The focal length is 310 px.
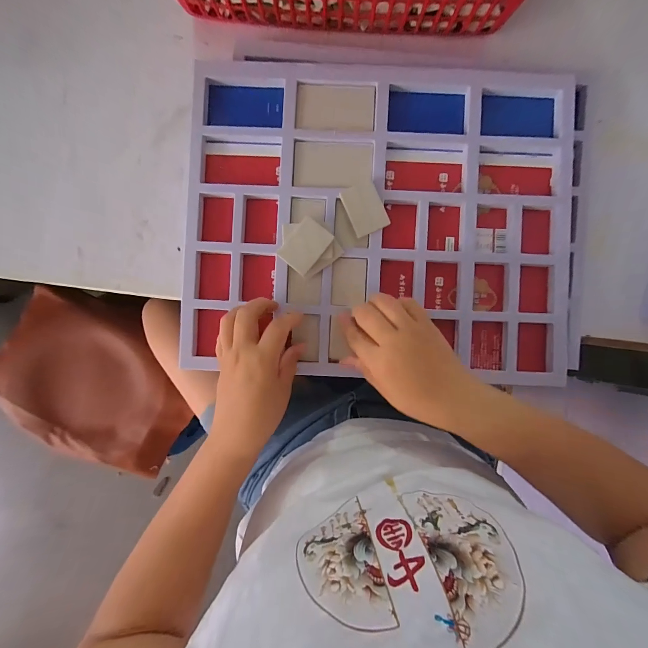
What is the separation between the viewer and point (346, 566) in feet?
0.63

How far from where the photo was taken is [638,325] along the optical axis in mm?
377

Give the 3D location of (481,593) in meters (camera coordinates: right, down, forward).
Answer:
(0.082, 0.141, 0.162)

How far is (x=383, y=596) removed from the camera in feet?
0.58

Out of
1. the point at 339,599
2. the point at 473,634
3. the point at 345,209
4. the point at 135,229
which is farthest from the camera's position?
the point at 135,229

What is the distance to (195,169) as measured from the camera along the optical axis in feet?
1.14

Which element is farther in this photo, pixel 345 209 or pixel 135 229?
pixel 135 229

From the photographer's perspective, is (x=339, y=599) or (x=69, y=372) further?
(x=69, y=372)

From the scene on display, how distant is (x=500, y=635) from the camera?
149 millimetres

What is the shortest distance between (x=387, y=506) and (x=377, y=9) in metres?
0.50

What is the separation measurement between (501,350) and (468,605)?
256 mm

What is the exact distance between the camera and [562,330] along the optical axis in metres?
0.34

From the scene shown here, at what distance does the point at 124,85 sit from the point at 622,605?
64.6cm

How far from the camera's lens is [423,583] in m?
0.17

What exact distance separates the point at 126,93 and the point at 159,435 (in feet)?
1.72

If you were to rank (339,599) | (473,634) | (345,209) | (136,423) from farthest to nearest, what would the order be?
(136,423)
(345,209)
(339,599)
(473,634)

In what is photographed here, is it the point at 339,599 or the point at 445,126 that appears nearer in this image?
the point at 339,599

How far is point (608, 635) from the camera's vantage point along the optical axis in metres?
0.15

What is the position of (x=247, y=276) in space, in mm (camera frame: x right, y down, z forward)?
(-88, -55, 357)

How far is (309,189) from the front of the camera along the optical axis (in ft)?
1.14

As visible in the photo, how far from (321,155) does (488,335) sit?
10.91 inches

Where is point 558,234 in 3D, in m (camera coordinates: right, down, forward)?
(0.262, -0.099, 0.345)

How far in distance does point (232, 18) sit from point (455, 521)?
570mm
